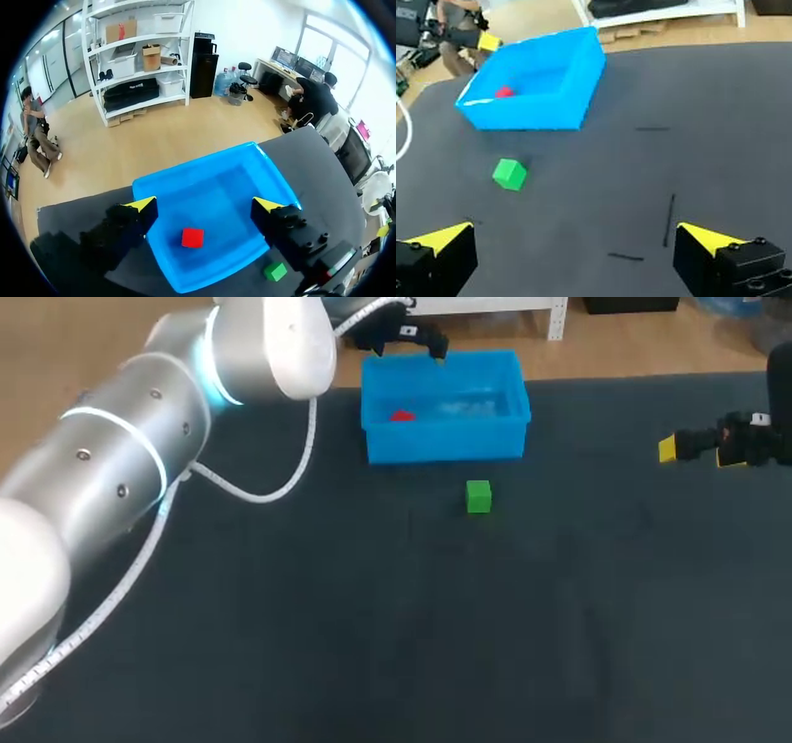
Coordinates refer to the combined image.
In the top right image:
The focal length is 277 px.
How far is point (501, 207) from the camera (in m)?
0.353
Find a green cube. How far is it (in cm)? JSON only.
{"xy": [510, 173], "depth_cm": 34.8}
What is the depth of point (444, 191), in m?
0.421
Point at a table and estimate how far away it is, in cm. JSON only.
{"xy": [744, 155], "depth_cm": 26.7}
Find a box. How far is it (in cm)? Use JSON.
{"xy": [528, 114], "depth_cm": 39.5}
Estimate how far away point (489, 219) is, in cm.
34.8
